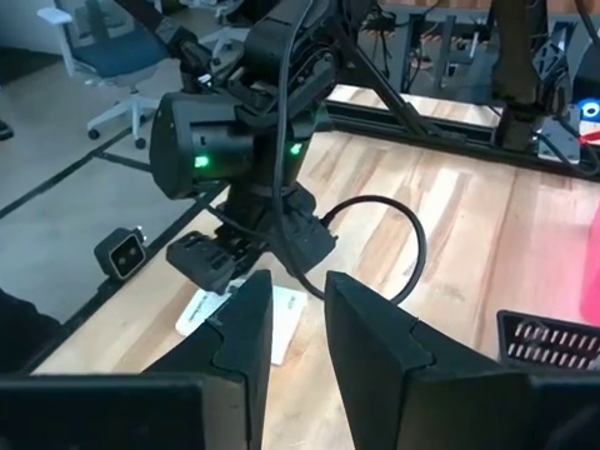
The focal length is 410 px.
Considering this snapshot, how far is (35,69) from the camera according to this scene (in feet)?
12.211

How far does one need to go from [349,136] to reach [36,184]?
7.116 ft

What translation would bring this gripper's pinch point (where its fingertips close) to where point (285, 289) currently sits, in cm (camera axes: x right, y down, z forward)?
(-1.9, 5.5, 35.5)

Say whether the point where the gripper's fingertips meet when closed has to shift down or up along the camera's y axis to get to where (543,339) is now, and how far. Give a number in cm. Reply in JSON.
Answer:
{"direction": "down", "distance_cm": 8.2}

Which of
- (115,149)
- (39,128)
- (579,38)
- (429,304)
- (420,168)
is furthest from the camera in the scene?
(39,128)

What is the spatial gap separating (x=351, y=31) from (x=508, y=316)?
0.900 feet

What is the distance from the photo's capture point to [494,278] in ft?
1.546

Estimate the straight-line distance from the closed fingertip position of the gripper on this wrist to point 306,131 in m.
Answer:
0.241

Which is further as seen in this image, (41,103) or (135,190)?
(41,103)

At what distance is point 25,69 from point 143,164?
8.348ft

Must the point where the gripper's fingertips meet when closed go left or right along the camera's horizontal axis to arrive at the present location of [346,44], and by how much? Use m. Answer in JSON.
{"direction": "right", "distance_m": 0.034}

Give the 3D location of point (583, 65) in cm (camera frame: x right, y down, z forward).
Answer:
(117.6, -66.5, 178.2)

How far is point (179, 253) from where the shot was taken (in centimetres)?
34.8

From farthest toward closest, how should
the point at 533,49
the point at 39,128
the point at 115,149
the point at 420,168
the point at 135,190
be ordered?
the point at 39,128 → the point at 115,149 → the point at 135,190 → the point at 420,168 → the point at 533,49

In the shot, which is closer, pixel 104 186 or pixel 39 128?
pixel 104 186

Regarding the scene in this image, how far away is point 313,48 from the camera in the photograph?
29.9 cm

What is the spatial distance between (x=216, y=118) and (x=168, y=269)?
0.262 m

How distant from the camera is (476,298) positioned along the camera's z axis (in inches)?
17.73

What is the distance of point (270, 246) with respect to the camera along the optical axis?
0.389m

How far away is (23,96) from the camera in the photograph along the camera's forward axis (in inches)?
126.63

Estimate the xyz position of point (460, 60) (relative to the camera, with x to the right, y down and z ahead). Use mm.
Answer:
(913, -940, 2395)

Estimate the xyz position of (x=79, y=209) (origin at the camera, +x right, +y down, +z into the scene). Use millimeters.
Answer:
(-1138, -81, 2011)

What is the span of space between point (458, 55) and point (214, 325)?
267.5 cm

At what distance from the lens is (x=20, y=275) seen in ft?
5.475

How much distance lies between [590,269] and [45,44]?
4764 mm

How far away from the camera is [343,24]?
0.311 meters

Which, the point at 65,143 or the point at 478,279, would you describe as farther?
the point at 65,143
